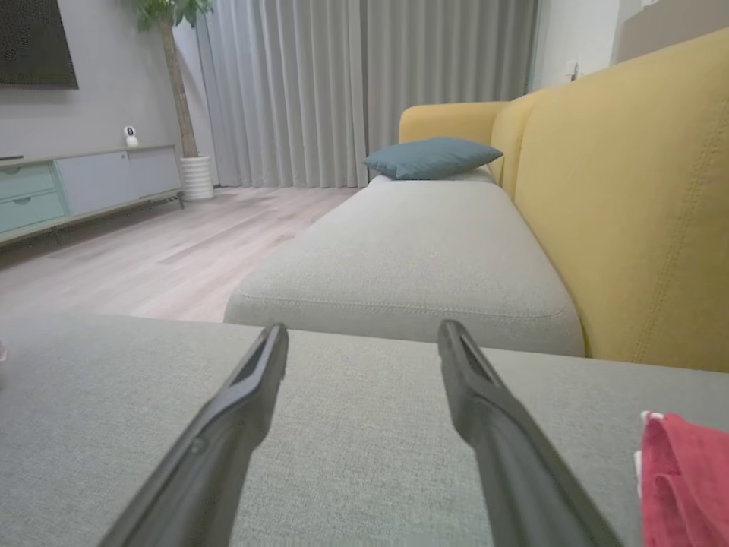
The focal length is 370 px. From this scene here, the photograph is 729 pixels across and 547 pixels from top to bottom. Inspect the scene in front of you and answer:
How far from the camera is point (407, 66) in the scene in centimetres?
336.5

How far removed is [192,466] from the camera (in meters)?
0.061

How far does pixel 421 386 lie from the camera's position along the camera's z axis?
0.964 feet

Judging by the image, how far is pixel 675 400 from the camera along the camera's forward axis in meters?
0.273

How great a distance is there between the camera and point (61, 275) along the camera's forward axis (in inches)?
66.60

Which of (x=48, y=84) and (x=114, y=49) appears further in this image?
(x=114, y=49)

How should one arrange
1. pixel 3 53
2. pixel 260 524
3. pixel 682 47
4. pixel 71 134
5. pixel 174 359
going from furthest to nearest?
pixel 71 134 > pixel 3 53 > pixel 682 47 > pixel 174 359 > pixel 260 524

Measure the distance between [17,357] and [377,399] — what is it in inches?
14.93

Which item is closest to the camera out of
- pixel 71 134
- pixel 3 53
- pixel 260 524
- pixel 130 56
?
pixel 260 524

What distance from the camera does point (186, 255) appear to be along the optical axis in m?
1.891

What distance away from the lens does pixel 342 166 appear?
147.91 inches

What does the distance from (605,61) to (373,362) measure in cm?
171.9

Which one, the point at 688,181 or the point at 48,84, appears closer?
the point at 688,181

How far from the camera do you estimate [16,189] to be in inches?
72.81

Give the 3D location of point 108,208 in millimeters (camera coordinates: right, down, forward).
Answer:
(-1625, -413, 2370)

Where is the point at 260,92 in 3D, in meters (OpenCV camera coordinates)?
(-0.996, -1.723, 3.685)

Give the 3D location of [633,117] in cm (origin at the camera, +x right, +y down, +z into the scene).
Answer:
(34.3, -19.9, 48.9)

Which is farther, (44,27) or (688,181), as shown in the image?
(44,27)

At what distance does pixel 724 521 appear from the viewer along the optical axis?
0.445 ft

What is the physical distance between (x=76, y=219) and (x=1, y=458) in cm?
243.1

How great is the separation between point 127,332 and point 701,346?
64.1cm

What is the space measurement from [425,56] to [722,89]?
11.125 ft

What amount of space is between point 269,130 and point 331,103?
2.237 feet
